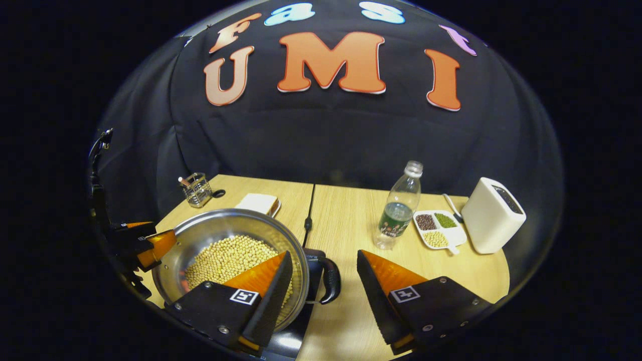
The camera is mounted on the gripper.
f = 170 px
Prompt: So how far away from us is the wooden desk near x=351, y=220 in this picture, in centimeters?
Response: 36.7 centimeters.

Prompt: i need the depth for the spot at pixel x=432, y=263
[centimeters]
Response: 23.5 centimeters.

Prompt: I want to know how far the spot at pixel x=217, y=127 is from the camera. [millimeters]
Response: 454 millimeters.

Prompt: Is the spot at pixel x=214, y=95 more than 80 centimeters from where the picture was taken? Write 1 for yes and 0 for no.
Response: 0

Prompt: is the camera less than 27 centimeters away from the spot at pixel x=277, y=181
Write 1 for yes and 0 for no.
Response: 0

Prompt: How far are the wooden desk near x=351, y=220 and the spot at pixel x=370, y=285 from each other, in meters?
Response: 0.275 meters.

